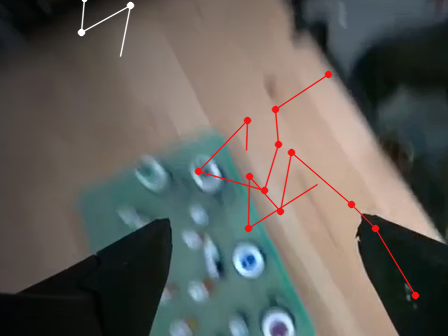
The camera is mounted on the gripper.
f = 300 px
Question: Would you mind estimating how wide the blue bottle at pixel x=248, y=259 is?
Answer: 4.3 cm.

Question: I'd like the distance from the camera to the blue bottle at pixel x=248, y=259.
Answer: 37.0 cm.

